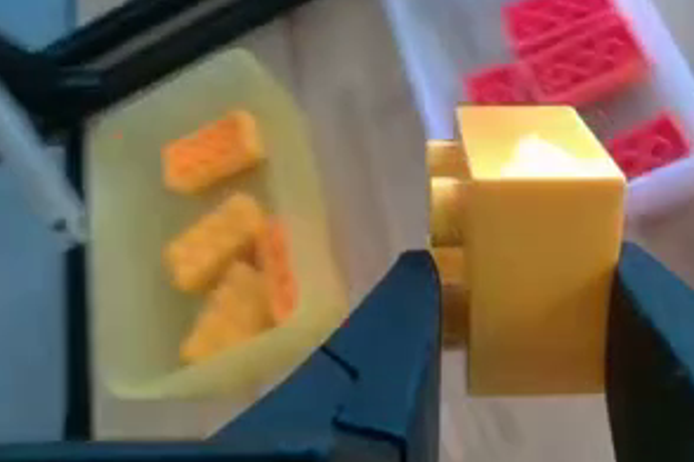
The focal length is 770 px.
Say someone nudges the red block at <591, 64> straight toward the middle of the picture. Would it slide left or right?
a. right
b. left
Answer:
b
Suppose the red block at <591, 64> stays put and the orange block at <223, 234> is blown toward it. Would the orange block at <223, 234> drift to the right in the photo?
a. yes
b. no
Answer:
a
